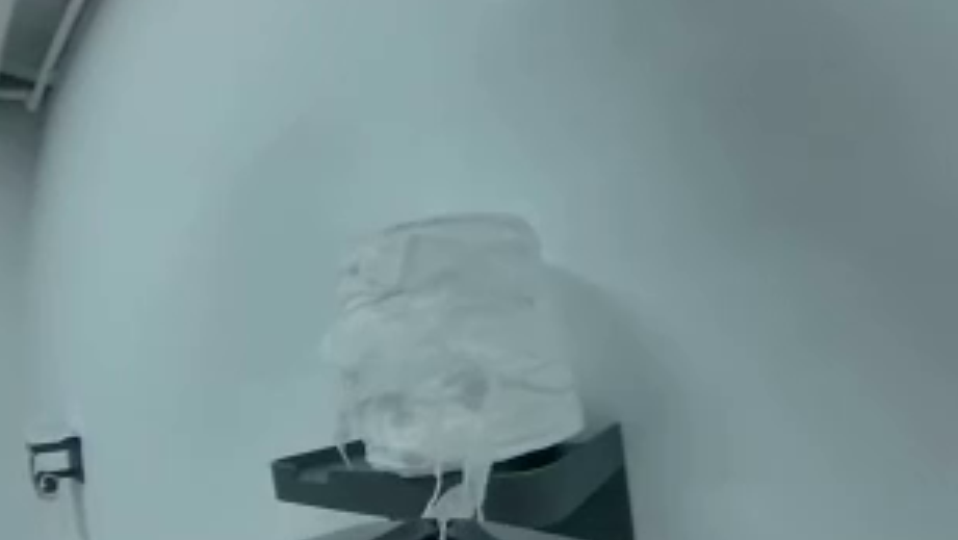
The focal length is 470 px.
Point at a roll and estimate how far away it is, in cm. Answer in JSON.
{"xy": [454, 335], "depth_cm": 17.8}
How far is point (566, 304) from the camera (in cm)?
24.6
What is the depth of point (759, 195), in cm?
19.3
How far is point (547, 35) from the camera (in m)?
0.26
